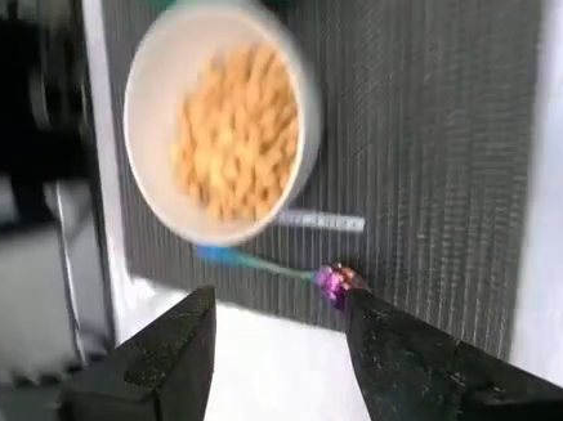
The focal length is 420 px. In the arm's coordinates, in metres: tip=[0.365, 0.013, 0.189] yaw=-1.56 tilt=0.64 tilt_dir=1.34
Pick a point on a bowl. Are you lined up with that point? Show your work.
Bowl: at (218, 129)
Going straight down, the gripper lands at: (443, 211)
Gap right in the image ≈ -0.154 m
Gap up in the image ≈ 0.053 m
Image right, in the arm's axes = (cos(yaw), sin(yaw)) = (cos(-1.56), sin(-1.56)) = (0.011, -1.000)
Image up, in the arm's axes = (-sin(yaw), cos(yaw)) = (1.000, 0.011)
Move = gap right × image right + gap up × image up = -0.154 × (0.011, -1.000) + 0.053 × (1.000, 0.011) = (0.051, 0.155) m
New position = tip + move = (0.365, 0.013) + (0.051, 0.155) = (0.416, 0.168) m
Length of the move = √(0.051² + 0.155²) = 0.163 m
Lined up (within 0.02 m)? 0.163 ≥ 0.02, so no
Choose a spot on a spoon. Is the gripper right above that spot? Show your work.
Spoon: at (333, 280)
Going straight down, the gripper lands at: (443, 211)
Gap right in the image ≈ -0.069 m
Gap up in the image ≈ -0.057 m
Image right, in the arm's axes = (cos(yaw), sin(yaw)) = (cos(-1.56), sin(-1.56)) = (0.011, -1.000)
Image up, in the arm's axes = (-sin(yaw), cos(yaw)) = (1.000, 0.011)
Move = gap right × image right + gap up × image up = -0.069 × (0.011, -1.000) + (-0.057) × (1.000, 0.011) = (-0.058, 0.068) m
New position = tip + move = (0.365, 0.013) + (-0.058, 0.068) = (0.307, 0.081) m
Length of the move = √((-0.058)² + 0.068²) = 0.089 m
Lined up (within 0.02 m)? 0.089 ≥ 0.02, so no
